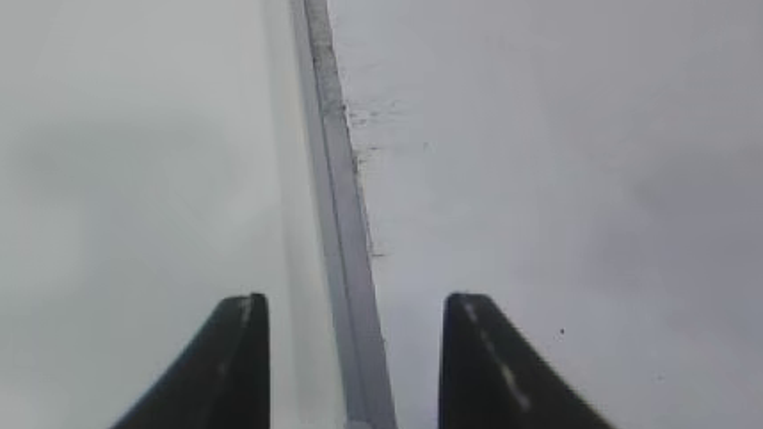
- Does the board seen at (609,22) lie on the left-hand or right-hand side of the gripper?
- right
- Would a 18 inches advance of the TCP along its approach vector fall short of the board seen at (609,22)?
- nope
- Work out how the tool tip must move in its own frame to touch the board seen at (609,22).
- right: 5.0 inches, down: 1.2 inches, forward: 12.6 inches
